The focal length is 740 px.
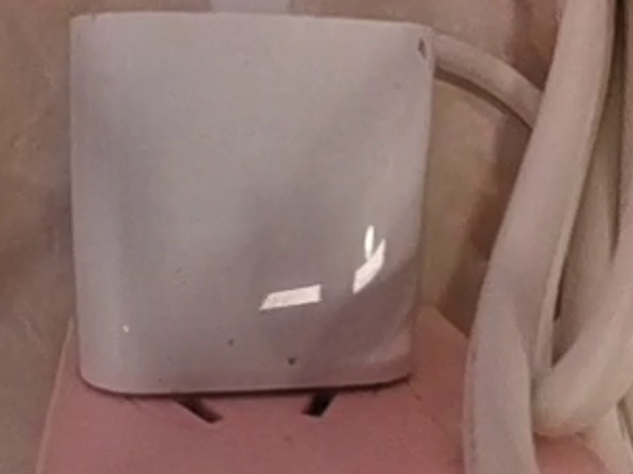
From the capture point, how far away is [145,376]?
0.269 ft

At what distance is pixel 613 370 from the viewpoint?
0.247 feet

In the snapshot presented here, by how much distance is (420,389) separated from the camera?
88 millimetres

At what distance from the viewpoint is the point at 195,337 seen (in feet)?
0.271

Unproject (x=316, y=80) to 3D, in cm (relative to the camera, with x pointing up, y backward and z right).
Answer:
(1.7, -7.9, 0.0)

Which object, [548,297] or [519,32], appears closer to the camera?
[548,297]

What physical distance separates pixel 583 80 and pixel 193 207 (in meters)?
0.051

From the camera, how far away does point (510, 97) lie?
15.3cm

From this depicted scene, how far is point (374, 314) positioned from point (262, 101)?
0.091ft

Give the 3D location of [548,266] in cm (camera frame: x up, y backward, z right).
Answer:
(-0.3, -8.1, 2.6)

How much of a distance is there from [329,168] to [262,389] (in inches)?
1.05

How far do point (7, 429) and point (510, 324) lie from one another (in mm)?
120

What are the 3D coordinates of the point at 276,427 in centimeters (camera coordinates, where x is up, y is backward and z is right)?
(-2.1, -7.9, -0.4)

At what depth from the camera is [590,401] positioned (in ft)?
0.248

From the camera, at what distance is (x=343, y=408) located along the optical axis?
8.4cm

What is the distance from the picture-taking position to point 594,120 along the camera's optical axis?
0.090 m

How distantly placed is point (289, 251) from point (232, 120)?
0.63 inches

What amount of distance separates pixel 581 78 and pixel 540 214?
0.020 metres

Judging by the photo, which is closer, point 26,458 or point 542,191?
point 542,191

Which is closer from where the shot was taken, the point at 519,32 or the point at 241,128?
the point at 241,128

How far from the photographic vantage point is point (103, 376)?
0.269 ft
